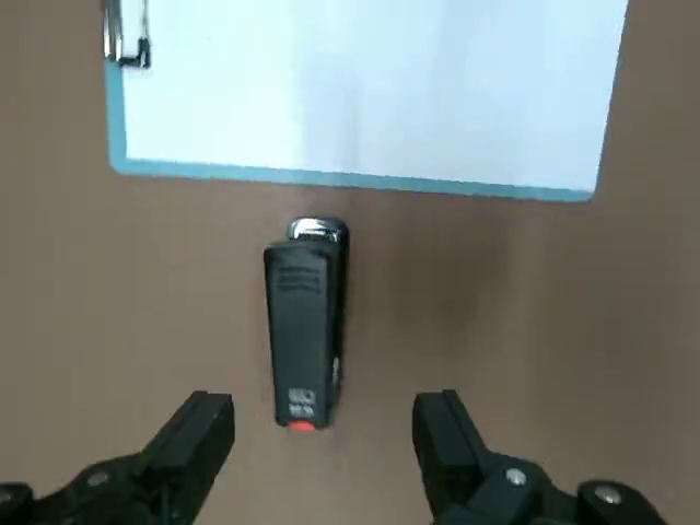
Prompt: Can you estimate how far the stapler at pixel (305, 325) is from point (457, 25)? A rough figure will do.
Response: 8 inches

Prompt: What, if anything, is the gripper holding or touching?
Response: Nothing at present.

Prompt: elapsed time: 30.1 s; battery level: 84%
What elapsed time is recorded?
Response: The recorded elapsed time is 30.1 s.

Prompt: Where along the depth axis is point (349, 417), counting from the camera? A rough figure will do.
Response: 12 inches

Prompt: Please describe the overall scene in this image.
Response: A black stapler with a small red part at one end lies on a plain brown surface. Beyond it is a clipboard with a blue border, a metal clip and a white sheet on it. Two black gripper fingers extend into view from the bottom corners.

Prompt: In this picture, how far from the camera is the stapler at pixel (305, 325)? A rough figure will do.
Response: 8 inches

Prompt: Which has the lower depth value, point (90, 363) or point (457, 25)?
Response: Point (457, 25)

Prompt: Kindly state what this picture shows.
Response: The picture shows a black stapler and a clipboard with white paper on a brown surface, with two black gripper fingers in the foreground.

